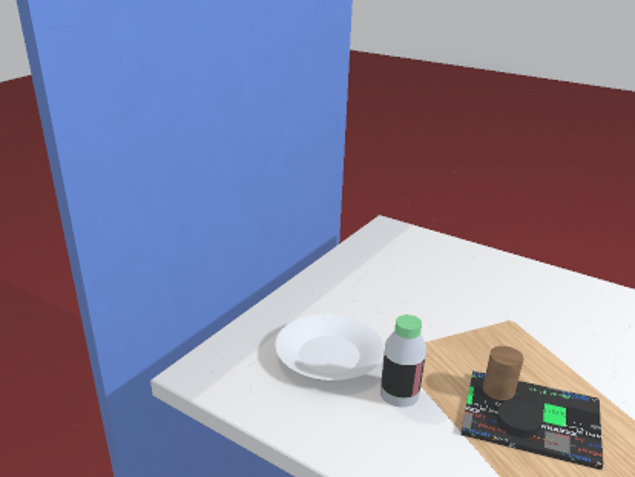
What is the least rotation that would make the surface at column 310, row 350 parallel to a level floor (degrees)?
1
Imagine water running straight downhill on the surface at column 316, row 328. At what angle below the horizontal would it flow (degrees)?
27
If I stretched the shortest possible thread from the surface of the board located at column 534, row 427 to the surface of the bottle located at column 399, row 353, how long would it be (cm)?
6
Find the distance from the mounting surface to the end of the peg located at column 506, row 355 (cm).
5
